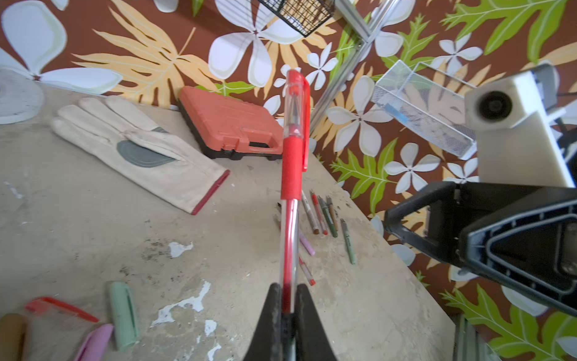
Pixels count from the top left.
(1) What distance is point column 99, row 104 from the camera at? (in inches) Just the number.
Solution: 13.6
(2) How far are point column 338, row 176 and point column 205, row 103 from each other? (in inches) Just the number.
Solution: 20.7
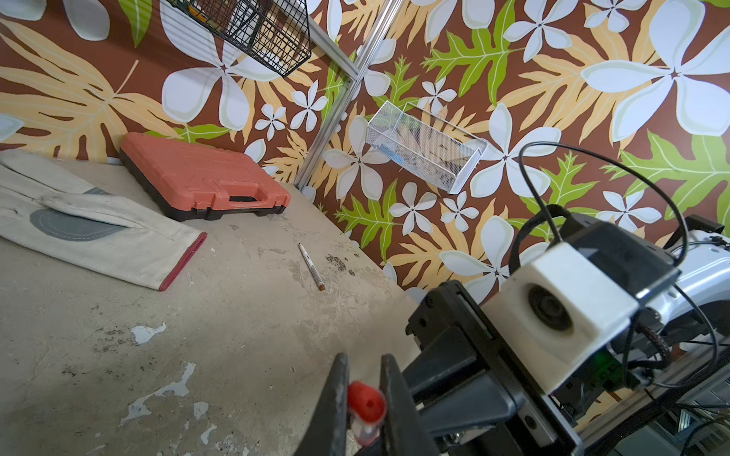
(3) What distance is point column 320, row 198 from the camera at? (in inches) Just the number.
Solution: 35.9
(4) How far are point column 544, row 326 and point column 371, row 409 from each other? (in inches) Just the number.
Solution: 3.1
